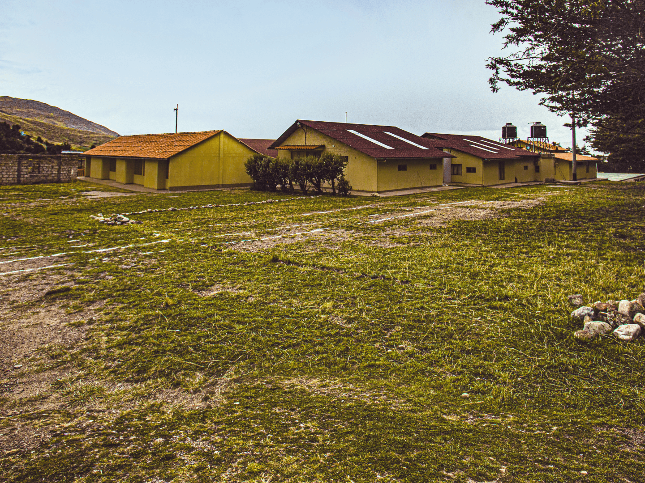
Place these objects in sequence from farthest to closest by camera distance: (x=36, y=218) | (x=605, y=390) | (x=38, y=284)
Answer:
(x=36, y=218), (x=38, y=284), (x=605, y=390)

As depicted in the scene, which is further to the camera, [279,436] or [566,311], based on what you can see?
[566,311]

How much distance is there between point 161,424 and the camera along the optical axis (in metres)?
3.84

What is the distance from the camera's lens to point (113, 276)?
8.88 m

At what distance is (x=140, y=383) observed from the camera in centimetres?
464

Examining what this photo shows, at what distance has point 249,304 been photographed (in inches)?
273

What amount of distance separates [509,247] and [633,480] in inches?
337

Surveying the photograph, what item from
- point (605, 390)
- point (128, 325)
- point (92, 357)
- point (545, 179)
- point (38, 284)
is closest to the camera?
point (605, 390)

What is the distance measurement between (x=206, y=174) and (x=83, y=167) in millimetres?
20105

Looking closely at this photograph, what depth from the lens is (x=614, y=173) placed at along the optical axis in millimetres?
64231

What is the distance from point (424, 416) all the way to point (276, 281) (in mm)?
4764

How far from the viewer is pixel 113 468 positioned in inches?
128

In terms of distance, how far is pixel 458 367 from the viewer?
4.66m

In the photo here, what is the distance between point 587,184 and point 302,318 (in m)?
41.0

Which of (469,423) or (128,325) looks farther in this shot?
(128,325)

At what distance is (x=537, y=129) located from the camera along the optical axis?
47755 millimetres

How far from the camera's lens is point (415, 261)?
9464mm

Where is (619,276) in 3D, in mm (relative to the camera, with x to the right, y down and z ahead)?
(5357, 633, 7843)

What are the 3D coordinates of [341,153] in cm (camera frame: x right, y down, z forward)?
(127, -566, 2910)

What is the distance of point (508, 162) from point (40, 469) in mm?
41181

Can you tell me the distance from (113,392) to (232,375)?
1105 millimetres

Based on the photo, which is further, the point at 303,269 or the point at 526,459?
the point at 303,269

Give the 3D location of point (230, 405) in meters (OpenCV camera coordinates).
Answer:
(-0.81, 1.46, 4.08)
